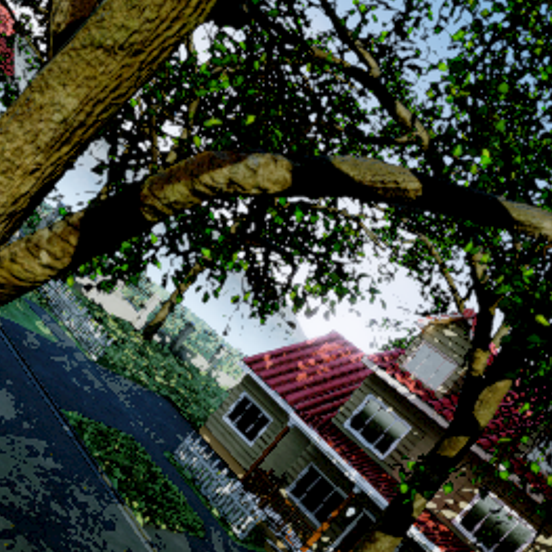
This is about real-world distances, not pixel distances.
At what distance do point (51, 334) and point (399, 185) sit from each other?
20.6 metres

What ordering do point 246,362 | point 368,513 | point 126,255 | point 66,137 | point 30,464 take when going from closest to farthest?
1. point 66,137
2. point 126,255
3. point 30,464
4. point 368,513
5. point 246,362

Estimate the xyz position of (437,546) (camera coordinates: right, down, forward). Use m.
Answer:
(4.21, 7.04, 16.34)

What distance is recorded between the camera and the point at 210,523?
1721 centimetres

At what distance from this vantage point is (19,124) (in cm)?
428

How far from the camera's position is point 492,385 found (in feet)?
43.0

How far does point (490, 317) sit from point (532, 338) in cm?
523

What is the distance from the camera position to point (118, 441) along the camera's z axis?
58.4ft

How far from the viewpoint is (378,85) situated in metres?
13.3

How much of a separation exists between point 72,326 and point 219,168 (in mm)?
22666

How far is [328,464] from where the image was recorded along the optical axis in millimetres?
21435

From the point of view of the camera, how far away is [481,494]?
845 centimetres

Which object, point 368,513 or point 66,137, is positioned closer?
point 66,137

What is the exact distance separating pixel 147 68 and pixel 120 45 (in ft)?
0.69

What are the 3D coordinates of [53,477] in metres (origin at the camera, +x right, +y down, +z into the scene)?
(-4.58, 4.17, 13.19)

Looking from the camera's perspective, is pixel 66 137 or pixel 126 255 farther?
pixel 126 255

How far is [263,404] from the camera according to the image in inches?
992

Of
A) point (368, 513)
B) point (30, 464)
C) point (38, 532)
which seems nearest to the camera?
point (38, 532)

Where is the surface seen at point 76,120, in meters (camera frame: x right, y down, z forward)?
(-1.19, -0.86, 4.33)

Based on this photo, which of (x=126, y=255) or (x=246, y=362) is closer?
(x=126, y=255)

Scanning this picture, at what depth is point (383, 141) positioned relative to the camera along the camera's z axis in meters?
13.2

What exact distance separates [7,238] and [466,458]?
687 inches

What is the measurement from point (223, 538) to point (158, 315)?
63.8 ft
